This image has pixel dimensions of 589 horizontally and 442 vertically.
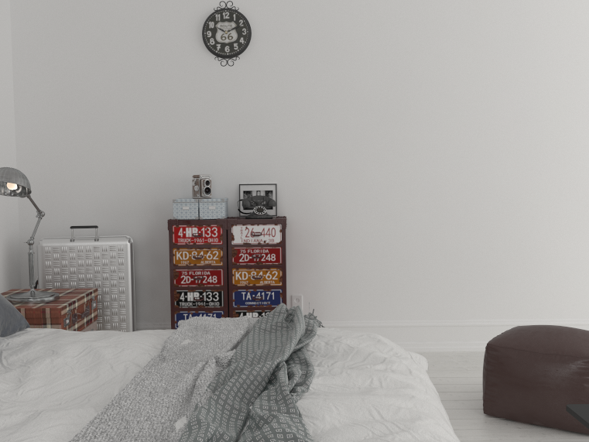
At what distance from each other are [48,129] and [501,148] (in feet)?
9.98

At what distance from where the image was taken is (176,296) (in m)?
4.39

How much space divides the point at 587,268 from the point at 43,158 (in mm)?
3751

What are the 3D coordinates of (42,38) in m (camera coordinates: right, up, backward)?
(-1.68, 1.22, -4.57)

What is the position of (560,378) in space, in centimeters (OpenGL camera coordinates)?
(120, -71, -312)

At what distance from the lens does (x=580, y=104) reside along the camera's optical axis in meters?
4.62

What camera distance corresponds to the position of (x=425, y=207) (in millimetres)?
4647

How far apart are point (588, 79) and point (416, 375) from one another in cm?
305

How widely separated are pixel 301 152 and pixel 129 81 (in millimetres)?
1244

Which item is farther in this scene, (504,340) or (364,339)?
(504,340)

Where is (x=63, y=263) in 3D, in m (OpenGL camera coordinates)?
(-1.47, -0.27, -4.34)

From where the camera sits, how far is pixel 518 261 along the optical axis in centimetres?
467

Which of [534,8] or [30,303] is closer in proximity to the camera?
[30,303]

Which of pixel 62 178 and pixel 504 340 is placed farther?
pixel 62 178

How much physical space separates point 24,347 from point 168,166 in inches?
89.4

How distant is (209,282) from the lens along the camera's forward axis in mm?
4383

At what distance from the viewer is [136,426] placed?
1.63 m

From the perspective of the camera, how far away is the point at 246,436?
1.60m

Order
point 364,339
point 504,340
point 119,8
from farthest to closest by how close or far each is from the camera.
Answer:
1. point 119,8
2. point 504,340
3. point 364,339

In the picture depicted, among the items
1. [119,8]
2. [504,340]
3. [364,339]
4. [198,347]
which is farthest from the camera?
[119,8]

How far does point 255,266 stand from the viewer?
14.4 feet

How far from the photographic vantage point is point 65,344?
2.47 meters

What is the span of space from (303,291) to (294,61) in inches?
60.8
